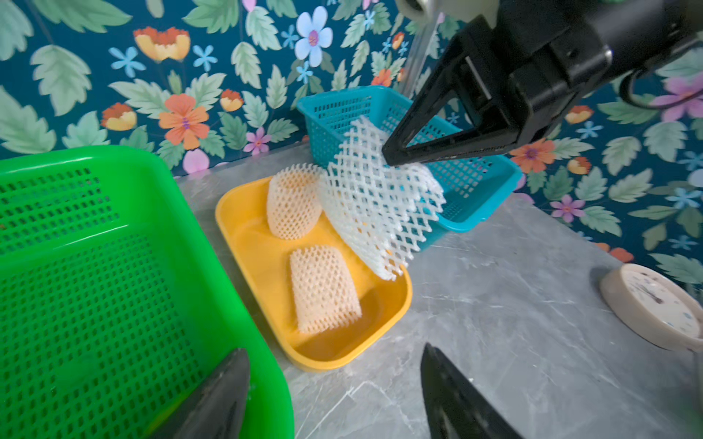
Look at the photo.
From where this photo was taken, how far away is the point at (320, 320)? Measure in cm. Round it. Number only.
27
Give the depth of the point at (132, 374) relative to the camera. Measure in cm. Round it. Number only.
23
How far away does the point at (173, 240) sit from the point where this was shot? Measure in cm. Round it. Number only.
27
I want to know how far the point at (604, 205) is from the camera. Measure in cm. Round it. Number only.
54
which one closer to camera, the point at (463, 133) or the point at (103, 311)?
point at (463, 133)
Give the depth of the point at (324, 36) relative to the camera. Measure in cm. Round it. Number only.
46
